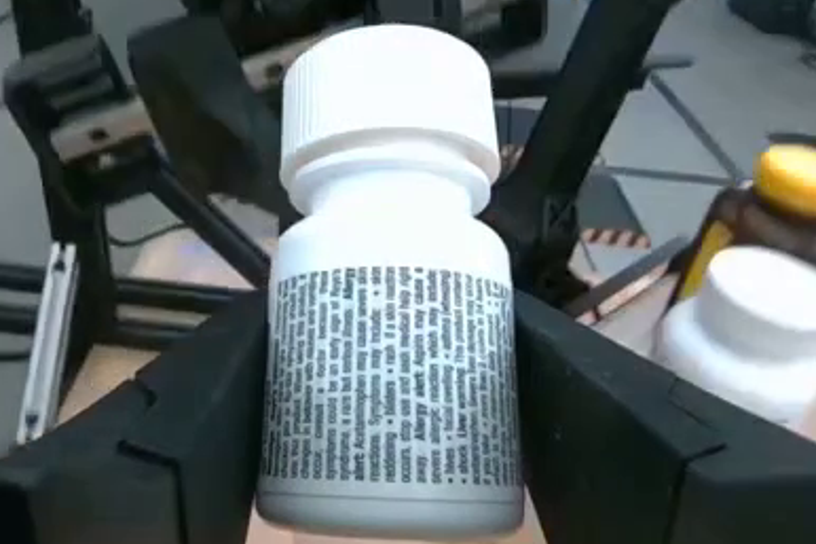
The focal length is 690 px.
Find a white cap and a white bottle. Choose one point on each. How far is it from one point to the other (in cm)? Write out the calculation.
White cap: at (387, 77), depth: about 9.2 cm
White bottle: at (394, 466), depth: about 7.8 cm
Gap across the image: about 4.7 cm
Depth gap = 9.2 - 7.8 = 1.4 cm
Distance = sqrt(gap across the image^2 + depth gap^2) = sqrt(4.7^2 + 1.4^2) = 4.9 cm
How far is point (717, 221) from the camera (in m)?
0.385
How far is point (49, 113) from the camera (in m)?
0.216
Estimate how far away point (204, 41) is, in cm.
19.9
